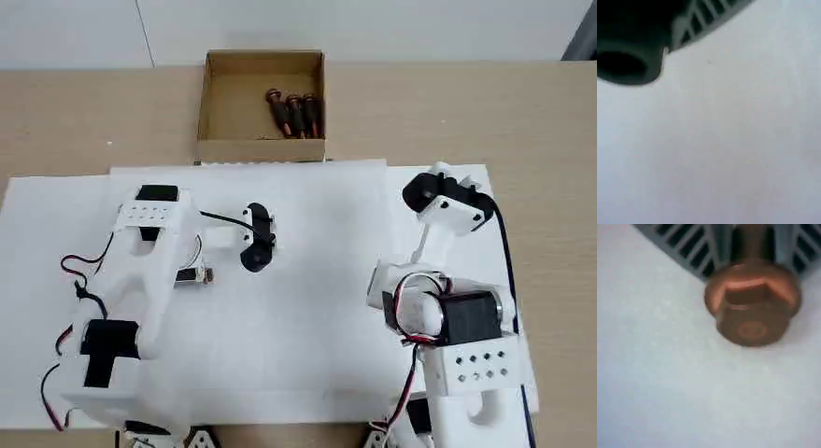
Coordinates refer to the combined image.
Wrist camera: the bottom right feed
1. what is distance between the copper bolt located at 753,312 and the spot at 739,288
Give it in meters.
0.009 meters
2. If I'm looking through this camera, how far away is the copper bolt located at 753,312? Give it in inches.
2.6 inches
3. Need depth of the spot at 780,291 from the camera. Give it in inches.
2.7 inches
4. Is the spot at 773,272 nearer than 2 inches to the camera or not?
no
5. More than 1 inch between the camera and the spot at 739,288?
yes
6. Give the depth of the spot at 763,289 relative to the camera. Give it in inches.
2.6 inches
